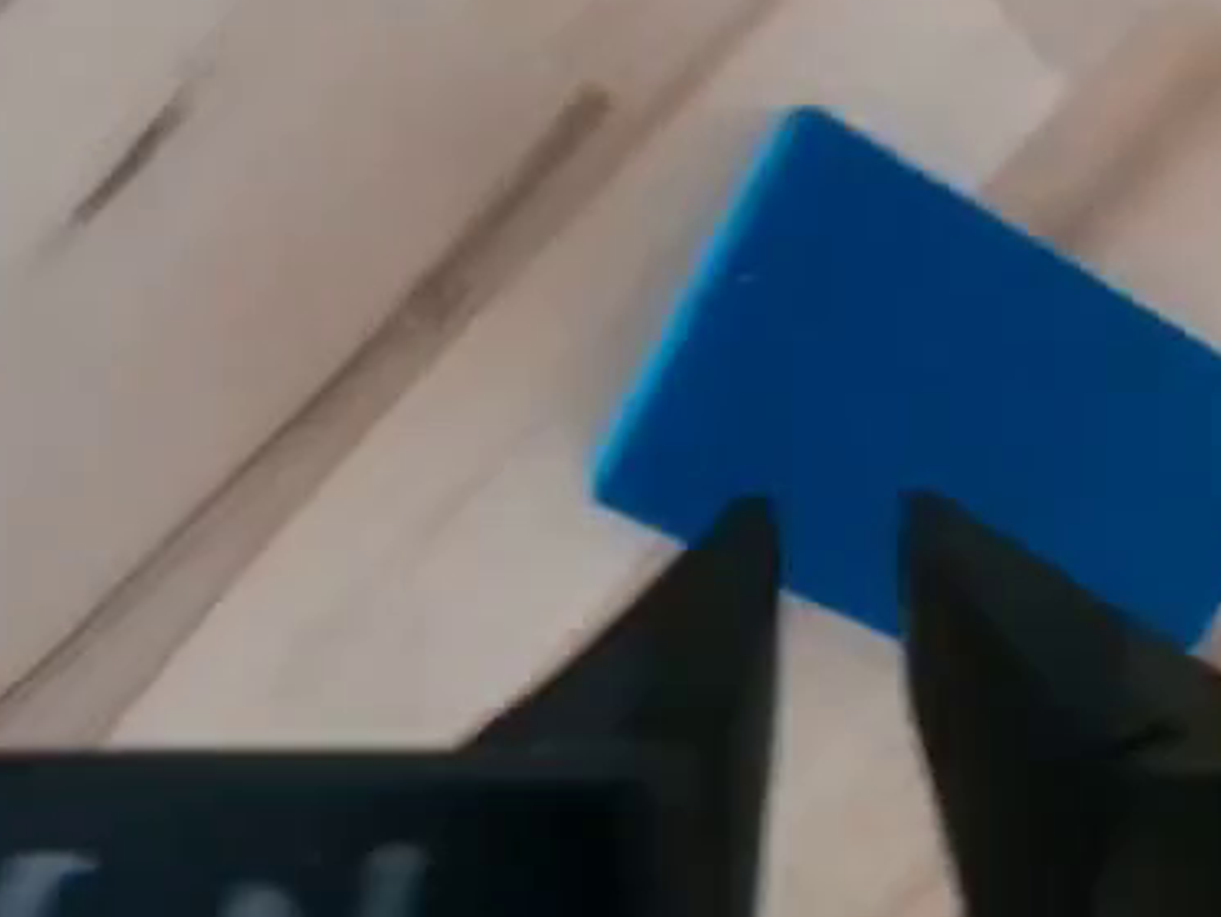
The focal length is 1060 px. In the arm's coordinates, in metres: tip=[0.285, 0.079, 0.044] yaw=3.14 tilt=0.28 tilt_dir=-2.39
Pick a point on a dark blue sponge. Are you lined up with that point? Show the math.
Dark blue sponge: pixel (895, 355)
Spot straight below the gripper: (760, 453)
Offset right in the picture ≈ 0.020 m
Offset up in the picture ≈ 0.013 m
Picture right, in the arm's axes = (cos(yaw), sin(yaw)) = (cos(3.14), sin(3.14)) = (-1.000, 0.002)
Picture up, in the arm's axes = (-sin(yaw), cos(yaw)) = (-0.002, -1.000)
Move = offset right · picture right + offset up · picture up = 0.020 · (-1.000, 0.002) + 0.013 · (-0.002, -1.000) = (-0.020, -0.013) m
Goal = tip + move = (0.285, 0.079) + (-0.020, -0.013) = (0.265, 0.066) m
Length of the move = √((-0.020)² + (-0.013)²) = 0.024 m
Lined up (within 0.02 m)? 0.024 ≥ 0.02, so no
